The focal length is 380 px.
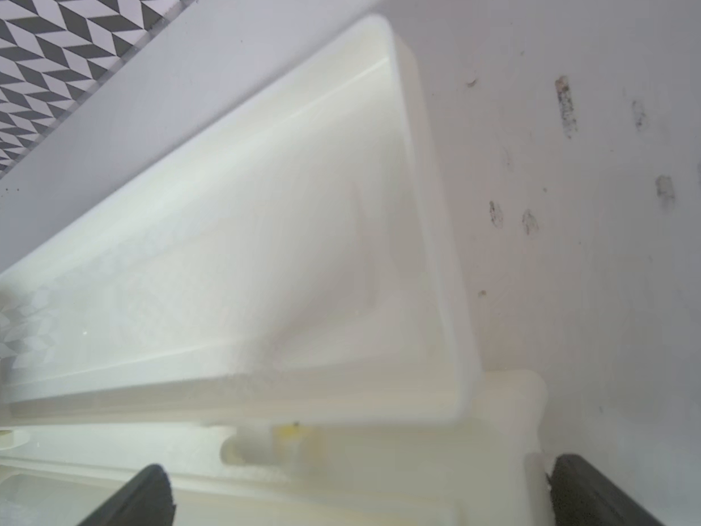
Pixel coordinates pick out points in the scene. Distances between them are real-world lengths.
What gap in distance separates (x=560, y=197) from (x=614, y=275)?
0.106 ft

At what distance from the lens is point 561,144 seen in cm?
15.7

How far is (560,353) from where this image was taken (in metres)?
0.147

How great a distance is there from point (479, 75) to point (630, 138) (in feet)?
0.204

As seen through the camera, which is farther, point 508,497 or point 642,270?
point 642,270

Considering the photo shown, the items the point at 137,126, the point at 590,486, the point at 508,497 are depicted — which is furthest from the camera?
the point at 137,126

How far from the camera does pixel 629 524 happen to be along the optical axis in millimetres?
72

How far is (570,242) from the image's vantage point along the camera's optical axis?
0.152m

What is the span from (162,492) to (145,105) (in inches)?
12.33

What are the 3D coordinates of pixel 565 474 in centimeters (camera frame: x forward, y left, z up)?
(8.9, -4.7, -4.3)

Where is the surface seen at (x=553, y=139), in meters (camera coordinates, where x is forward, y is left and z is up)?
(0.158, -0.080, 0.046)

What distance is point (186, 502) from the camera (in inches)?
7.07

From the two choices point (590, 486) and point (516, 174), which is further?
point (516, 174)

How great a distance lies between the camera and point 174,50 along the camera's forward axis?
0.969 ft

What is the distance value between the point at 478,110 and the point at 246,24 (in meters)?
0.177

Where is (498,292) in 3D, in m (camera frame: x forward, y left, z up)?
(0.160, -0.059, -0.011)

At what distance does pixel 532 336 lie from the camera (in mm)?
152

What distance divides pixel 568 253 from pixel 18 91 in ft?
1.743

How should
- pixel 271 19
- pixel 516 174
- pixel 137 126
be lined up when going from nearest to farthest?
pixel 516 174, pixel 271 19, pixel 137 126

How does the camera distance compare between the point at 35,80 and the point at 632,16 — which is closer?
the point at 632,16

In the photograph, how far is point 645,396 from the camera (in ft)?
0.439

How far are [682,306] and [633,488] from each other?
5.7 centimetres

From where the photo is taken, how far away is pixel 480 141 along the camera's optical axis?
0.558ft
